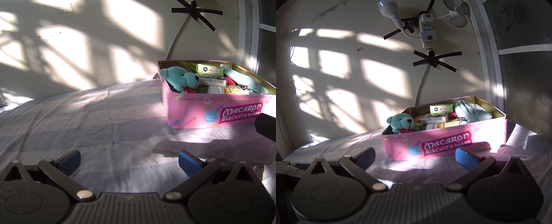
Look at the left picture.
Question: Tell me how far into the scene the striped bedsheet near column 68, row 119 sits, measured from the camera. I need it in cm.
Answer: 33.3

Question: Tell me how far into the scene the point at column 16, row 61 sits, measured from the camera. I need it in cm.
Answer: 39.2

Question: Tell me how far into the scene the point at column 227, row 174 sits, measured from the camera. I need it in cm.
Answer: 7.9

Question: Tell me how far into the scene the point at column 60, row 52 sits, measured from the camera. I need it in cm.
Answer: 42.7

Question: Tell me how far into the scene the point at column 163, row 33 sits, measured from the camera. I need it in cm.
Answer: 46.3

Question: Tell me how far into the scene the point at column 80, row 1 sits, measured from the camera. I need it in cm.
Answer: 35.3

